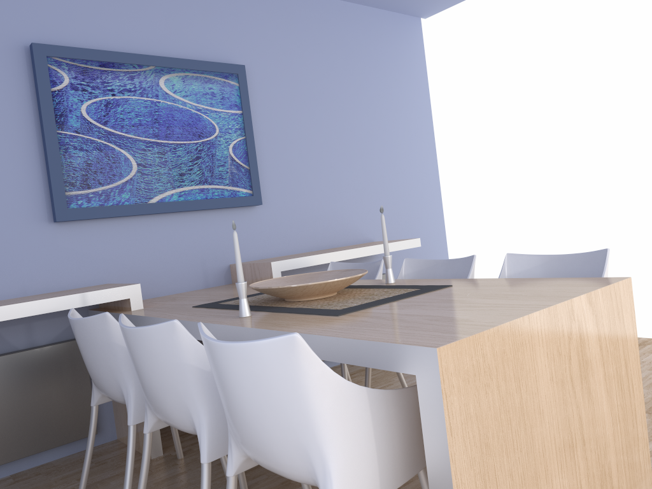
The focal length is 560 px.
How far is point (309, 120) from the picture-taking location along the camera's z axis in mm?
4031

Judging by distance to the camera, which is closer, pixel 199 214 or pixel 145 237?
pixel 145 237

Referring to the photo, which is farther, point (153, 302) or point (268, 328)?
point (153, 302)

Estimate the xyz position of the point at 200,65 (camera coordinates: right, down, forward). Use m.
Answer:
(-0.76, -1.08, 3.42)

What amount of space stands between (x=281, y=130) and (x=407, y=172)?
4.18 ft

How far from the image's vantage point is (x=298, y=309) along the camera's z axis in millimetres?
2007

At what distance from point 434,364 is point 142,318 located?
1593 mm

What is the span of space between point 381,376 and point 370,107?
209 centimetres

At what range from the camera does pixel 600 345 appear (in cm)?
168

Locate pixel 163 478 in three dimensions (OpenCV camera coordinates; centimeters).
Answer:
(-71, 102, 246)

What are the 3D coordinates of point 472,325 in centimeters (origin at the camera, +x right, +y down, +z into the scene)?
(36, 20, 138)

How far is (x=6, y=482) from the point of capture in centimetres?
263

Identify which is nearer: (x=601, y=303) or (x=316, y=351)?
(x=316, y=351)

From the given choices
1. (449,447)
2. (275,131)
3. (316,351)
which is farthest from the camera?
(275,131)

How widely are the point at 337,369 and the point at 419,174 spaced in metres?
1.83

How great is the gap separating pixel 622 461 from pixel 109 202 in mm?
2598

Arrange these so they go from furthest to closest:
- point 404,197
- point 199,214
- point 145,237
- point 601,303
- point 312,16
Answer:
1. point 404,197
2. point 312,16
3. point 199,214
4. point 145,237
5. point 601,303

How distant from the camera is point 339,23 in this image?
4.27 metres

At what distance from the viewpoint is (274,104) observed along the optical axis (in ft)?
12.6

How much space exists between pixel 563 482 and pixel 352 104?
3.32 metres

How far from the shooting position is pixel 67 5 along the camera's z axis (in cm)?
301

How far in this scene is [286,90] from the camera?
3.91 meters

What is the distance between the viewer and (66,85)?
9.57ft
